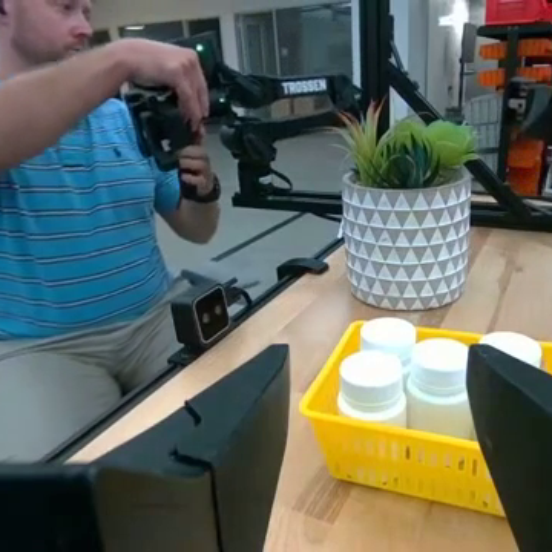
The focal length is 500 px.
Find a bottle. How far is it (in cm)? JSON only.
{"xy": [373, 391], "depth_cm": 27.6}
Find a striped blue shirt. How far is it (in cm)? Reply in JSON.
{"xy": [48, 229], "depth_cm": 65.9}
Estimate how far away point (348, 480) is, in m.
0.297
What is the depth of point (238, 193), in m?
0.915
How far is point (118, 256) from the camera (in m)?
0.731
